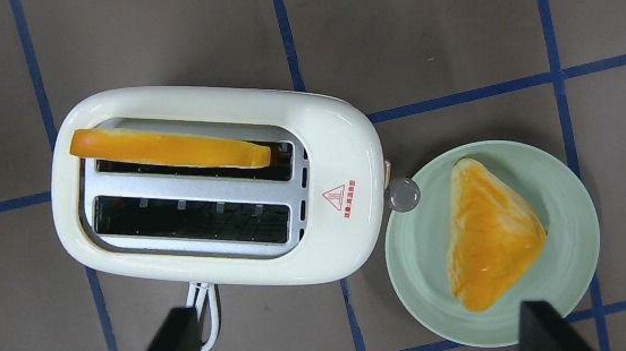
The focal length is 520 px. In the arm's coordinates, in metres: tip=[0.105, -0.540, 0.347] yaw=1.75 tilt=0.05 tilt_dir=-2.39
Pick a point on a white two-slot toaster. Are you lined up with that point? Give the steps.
White two-slot toaster: at (295, 221)
Where the gripper would land: (343, 200)
Offset right in the image ~ -0.032 m
Offset up in the image ~ -0.015 m
Image right, in the arm's axes = (cos(yaw), sin(yaw)) = (cos(1.75), sin(1.75)) = (-0.178, 0.984)
Image up, in the arm's axes = (-sin(yaw), cos(yaw)) = (-0.984, -0.178)
Move = offset right * image right + offset up * image up = -0.032 * (-0.178, 0.984) + (-0.015) * (-0.984, -0.178) = (0.020, -0.029) m
Target = tip + move = (0.105, -0.540) + (0.020, -0.029) = (0.125, -0.569) m
Length of the move = sqrt(0.020**2 + (-0.029)**2) = 0.035 m
Lined up (within 0.02 m)? 0.035 >= 0.02, so no
